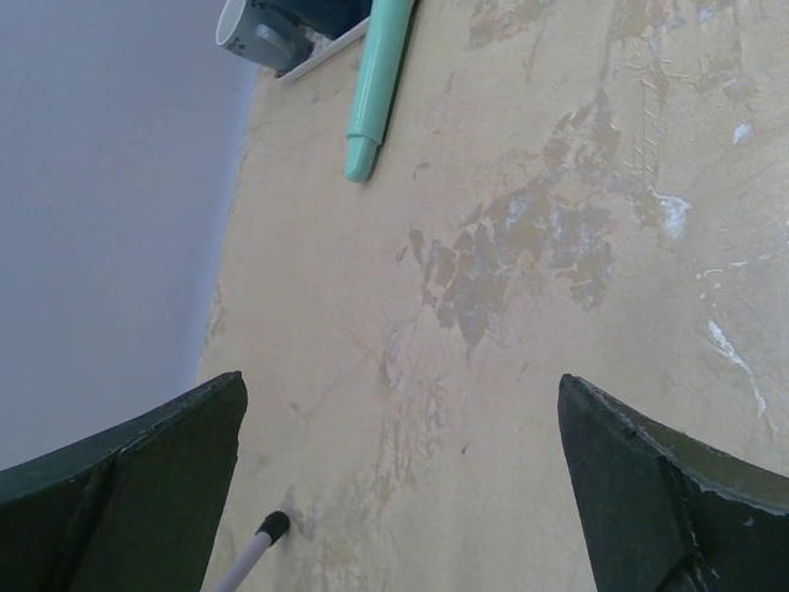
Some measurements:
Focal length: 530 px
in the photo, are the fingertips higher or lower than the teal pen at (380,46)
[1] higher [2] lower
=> 2
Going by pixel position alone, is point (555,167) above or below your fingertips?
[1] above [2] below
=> 1
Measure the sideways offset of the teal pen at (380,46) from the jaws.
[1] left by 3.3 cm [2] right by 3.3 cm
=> 1
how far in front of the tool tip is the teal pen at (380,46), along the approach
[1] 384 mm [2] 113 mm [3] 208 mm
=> 1
